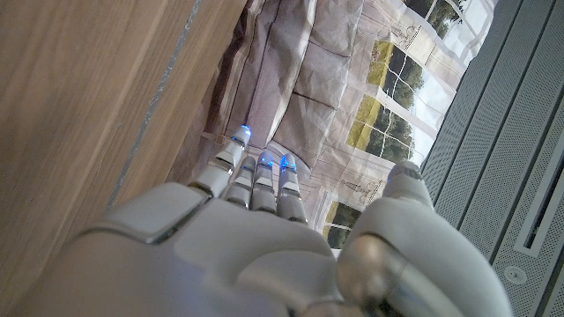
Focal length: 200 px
Prompt: Tell me the distance between the spot at [517, 140] and the spot at [115, 181]. [cm] Round it.
Response: 181 centimetres.

Prompt: Of the two, the spot at [517, 140] and the spot at [441, 70], which is closest to the camera?
Response: The spot at [441, 70].

Prompt: What depth would a depth sensor at the camera report for the spot at [515, 162]? [cm] Round it.
Response: 110 centimetres.

Prompt: What's the depth to the spot at [115, 181]? [cm] Round it.
Response: 31 centimetres.

Prompt: Between the spot at [60, 183] and the spot at [417, 75], which is further from where the shot was taken?
Response: The spot at [417, 75].

Prompt: What is the distance between the camera and the spot at [194, 110]? [cm] Round it.
Response: 54 centimetres.

